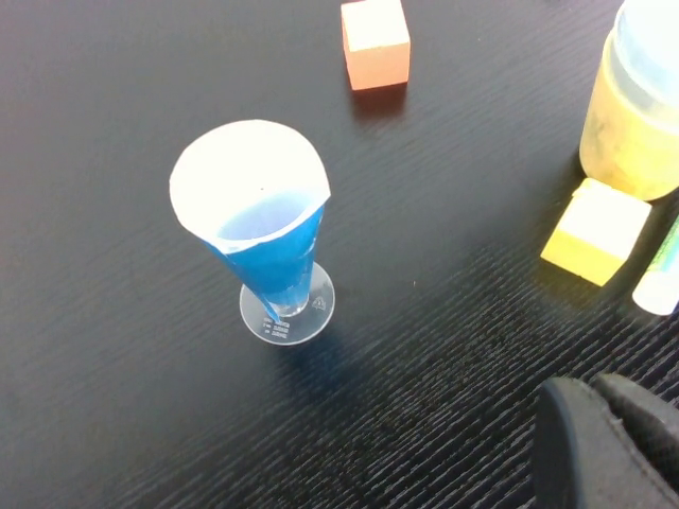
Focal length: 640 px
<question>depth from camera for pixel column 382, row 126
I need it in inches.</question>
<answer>I'd say 16.0 inches.</answer>
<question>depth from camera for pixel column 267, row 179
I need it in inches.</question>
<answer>I'd say 9.7 inches.</answer>
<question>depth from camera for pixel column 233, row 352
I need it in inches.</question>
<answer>I'd say 13.6 inches.</answer>
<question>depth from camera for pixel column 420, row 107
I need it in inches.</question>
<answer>I'd say 16.2 inches.</answer>
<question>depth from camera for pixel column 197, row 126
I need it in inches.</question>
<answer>I'd say 16.3 inches.</answer>
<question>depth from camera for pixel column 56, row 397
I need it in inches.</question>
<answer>I'd say 13.3 inches.</answer>
